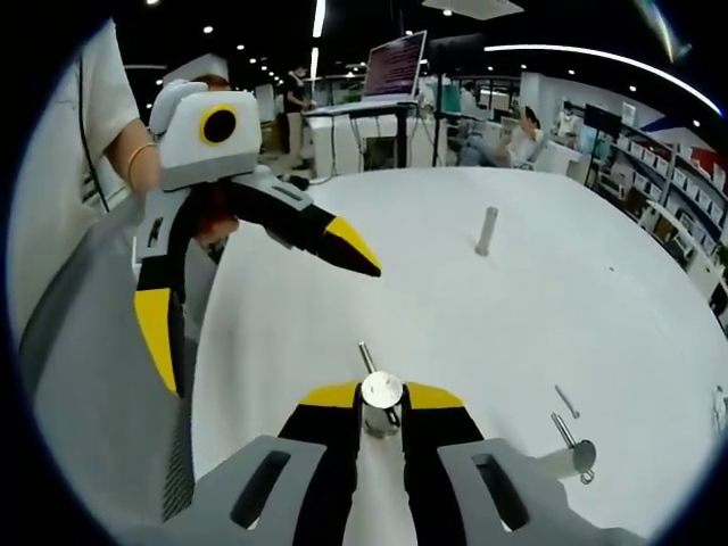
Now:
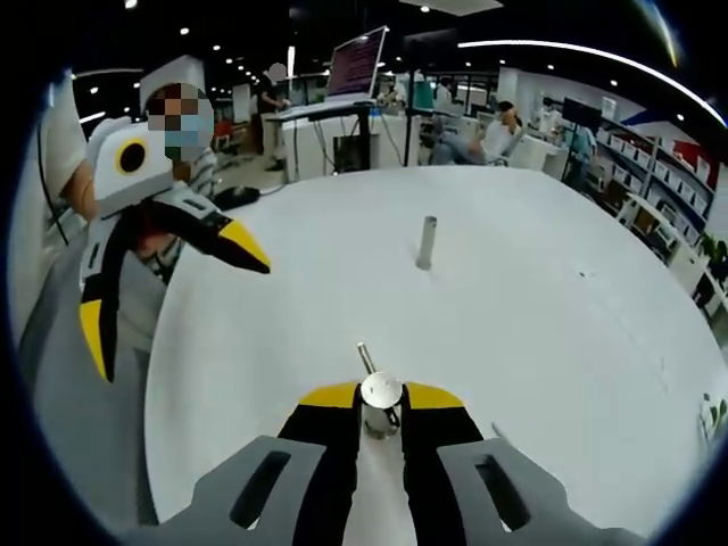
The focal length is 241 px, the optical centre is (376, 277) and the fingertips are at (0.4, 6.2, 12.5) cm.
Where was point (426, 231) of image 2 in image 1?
[487, 221]
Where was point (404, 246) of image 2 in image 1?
[458, 237]
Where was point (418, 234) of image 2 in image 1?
[477, 225]
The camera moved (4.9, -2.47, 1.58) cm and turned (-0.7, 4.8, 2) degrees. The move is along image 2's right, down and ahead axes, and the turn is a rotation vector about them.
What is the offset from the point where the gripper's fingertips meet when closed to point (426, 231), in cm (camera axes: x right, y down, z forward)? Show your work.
Same point in image 1: (487, 221)
Lens distortion: too large to triangulate
Depth: about 24.7 cm
Right of the camera: about 5.3 cm
Down from the camera: about -4.9 cm
Offset = (right, down, depth) - fingertips = (5.3, -4.9, 24.7) - (0.4, 6.2, 12.5) = (4.9, -11.1, 12.2) cm
Would closing now pinch that exact spot? no
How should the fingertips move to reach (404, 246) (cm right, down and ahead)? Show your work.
Same point in image 1: (458, 237)
Lens distortion: too large to triangulate
Depth: about 31.0 cm
Right of the camera = (x - centre x) * depth / focal length = (404 - 376) * 31.0 / 241 = 3.6 cm
Down from the camera = (y - centre y) * depth / focal length = (246 - 277) * 31.0 / 241 = -4.0 cm
Offset = (right, down, depth) - fingertips = (3.6, -4.0, 31.0) - (0.4, 6.2, 12.5) = (3.2, -10.2, 18.5) cm
Would closing now pinch that exact spot? no
